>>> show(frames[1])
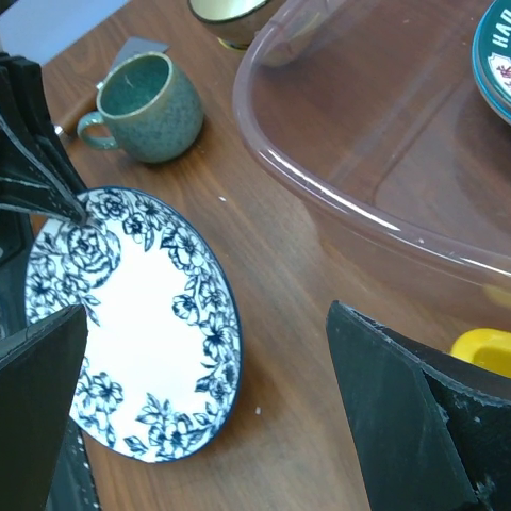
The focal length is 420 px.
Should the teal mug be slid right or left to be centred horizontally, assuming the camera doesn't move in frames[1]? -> right
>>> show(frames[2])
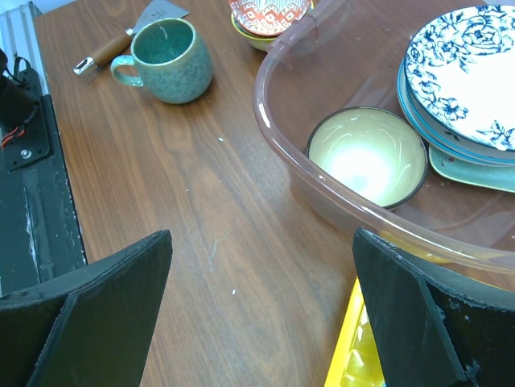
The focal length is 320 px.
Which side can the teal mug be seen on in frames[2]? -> left
